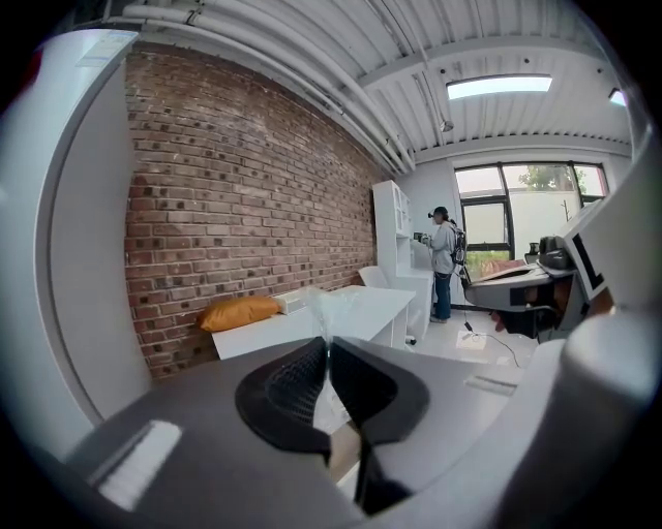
As seen in the photo, which lies farther from the camera: the spot at pixel <450, 210> or the spot at pixel <277, 251>? the spot at pixel <450, 210>
I'd like to know the distance between the spot at pixel <438, 325> and the spot at pixel <450, 210>. Measure in feet. No need to be exact. about 7 feet
At what distance from the camera does the spot at pixel <283, 135> appear, in feet? No need to be exact. about 3 feet
